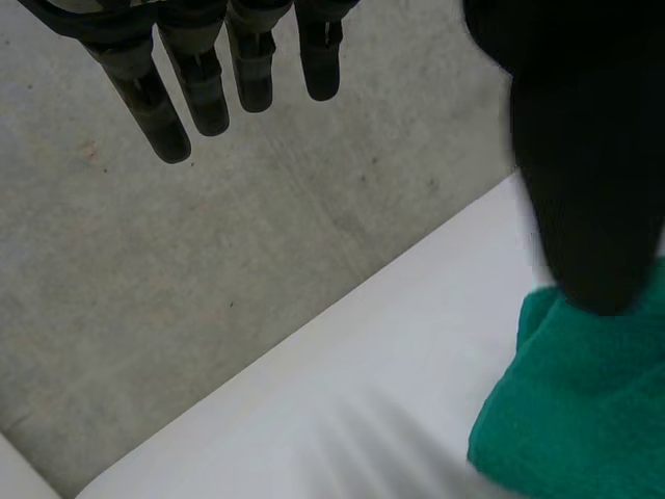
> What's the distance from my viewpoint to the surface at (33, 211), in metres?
0.579 metres
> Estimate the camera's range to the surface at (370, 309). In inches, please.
22.9 inches
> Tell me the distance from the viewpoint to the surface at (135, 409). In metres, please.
0.629 metres
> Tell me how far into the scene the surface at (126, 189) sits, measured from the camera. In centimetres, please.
61.2 centimetres
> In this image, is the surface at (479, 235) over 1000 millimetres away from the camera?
nope
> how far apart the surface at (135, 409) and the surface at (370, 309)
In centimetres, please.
39.8 centimetres
